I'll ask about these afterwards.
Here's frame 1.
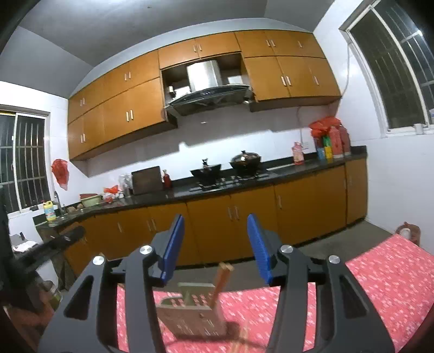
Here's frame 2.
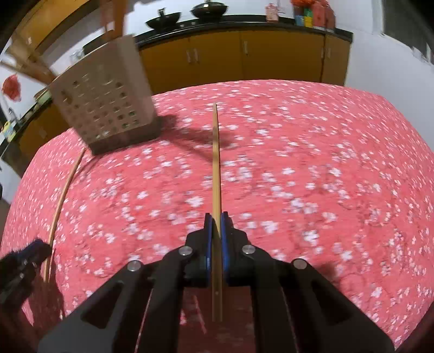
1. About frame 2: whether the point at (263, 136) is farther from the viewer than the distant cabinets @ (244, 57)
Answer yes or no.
no
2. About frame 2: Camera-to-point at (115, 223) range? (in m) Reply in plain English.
The point at (115, 223) appears at a camera distance of 0.14m.
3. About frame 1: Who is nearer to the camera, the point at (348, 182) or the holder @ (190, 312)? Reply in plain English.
Depth-wise, of the point at (348, 182) and the holder @ (190, 312), the nearer is the holder @ (190, 312).
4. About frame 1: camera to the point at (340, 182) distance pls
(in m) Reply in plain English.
Seen from the camera, the point at (340, 182) lies at a depth of 1.30m.
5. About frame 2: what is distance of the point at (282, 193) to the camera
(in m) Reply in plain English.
Seen from the camera, the point at (282, 193) lies at a depth of 0.14m.
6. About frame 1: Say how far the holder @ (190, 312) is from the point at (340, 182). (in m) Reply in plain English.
distance from the holder @ (190, 312) to the point at (340, 182) is roughly 1.67m
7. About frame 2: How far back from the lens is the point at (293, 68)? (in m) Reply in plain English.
The distance from the camera to the point at (293, 68) is 1.12m.
